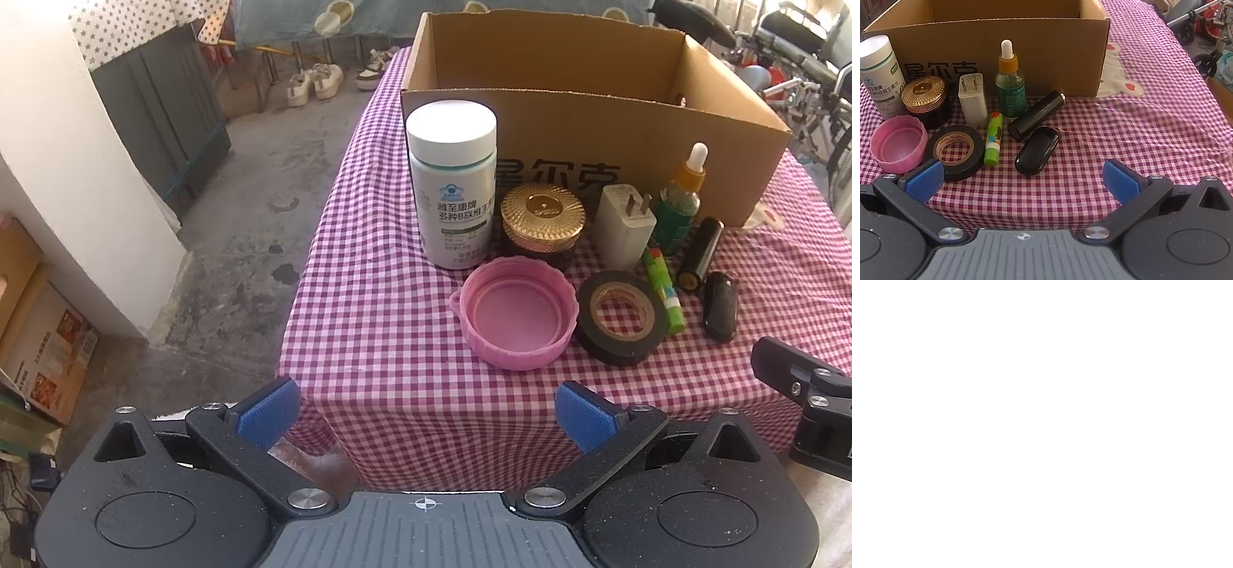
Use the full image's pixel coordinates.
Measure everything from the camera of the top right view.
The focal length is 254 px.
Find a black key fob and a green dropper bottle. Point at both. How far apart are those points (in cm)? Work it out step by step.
Black key fob: pixel (1036, 155), depth ~ 24.6 cm
Green dropper bottle: pixel (1010, 84), depth ~ 26.6 cm
Offset across the image ~ 7.5 cm
Depth offset = 26.6 - 24.6 = 2.0 cm
Total distance = sqrt(offset across the image**2 + depth offset**2) = sqrt(7.5**2 + 2.0**2) = 7.8 cm
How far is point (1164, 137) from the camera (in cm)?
26.6
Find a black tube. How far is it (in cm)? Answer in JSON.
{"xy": [1036, 115], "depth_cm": 28.0}
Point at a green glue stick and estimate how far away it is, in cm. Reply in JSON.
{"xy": [994, 139], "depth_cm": 26.1}
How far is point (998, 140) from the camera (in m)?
0.263
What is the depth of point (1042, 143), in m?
0.256
